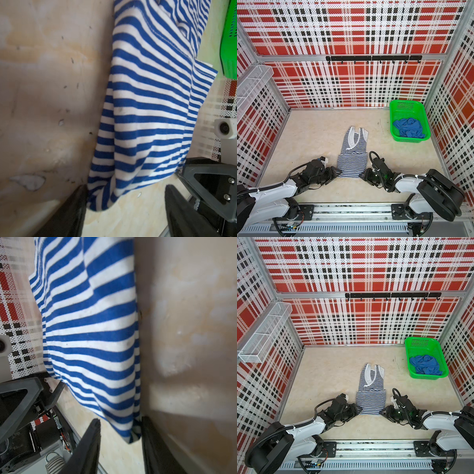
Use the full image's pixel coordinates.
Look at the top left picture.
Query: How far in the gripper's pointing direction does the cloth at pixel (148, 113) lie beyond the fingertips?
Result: Roughly 2.6 cm.
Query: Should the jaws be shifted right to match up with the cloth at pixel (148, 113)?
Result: yes
